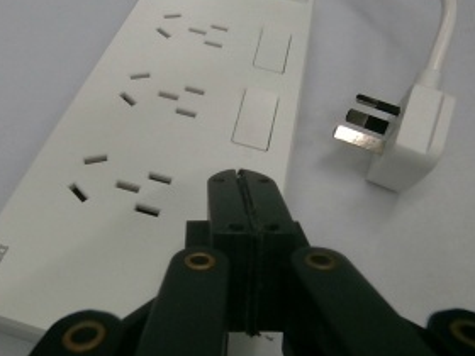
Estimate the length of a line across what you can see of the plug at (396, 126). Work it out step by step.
Real size ≈ 4.3 cm
Endpoints: (368, 180), (420, 81)
Size in the image = √((420 − 368)² + (180 − 81)²) = 112 px
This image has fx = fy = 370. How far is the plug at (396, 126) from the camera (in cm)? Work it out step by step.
Distance from the camera = focal length × real size ÷ size in the image = 370 × 4.3 ÷ 112 = 14.2 cm
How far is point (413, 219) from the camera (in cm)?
15.3
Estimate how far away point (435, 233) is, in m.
0.150
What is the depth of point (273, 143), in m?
0.137
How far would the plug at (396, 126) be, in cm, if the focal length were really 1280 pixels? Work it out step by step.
Distance from the camera = focal length × real size ÷ size in the image = 1280 × 4.3 ÷ 112 = 49.1 cm
